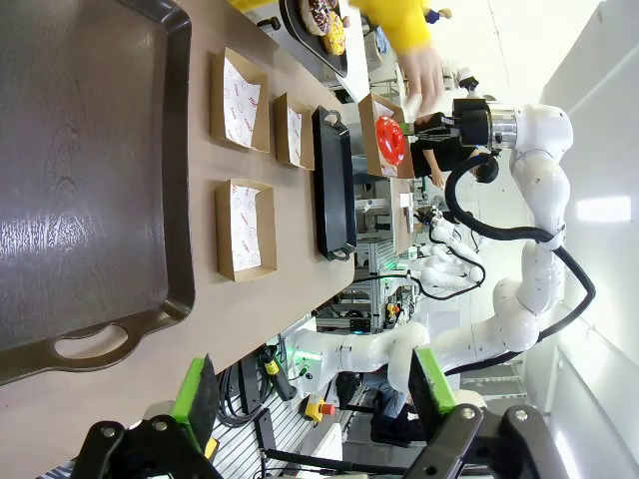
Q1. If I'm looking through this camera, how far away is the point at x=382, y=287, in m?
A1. 2.503 m

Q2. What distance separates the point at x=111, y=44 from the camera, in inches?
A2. 11.8 in

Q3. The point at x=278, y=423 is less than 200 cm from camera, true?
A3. yes

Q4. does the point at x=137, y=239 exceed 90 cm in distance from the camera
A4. no

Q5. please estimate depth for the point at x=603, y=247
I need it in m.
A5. 2.270 m

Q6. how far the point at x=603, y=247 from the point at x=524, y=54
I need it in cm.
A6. 272.4 cm

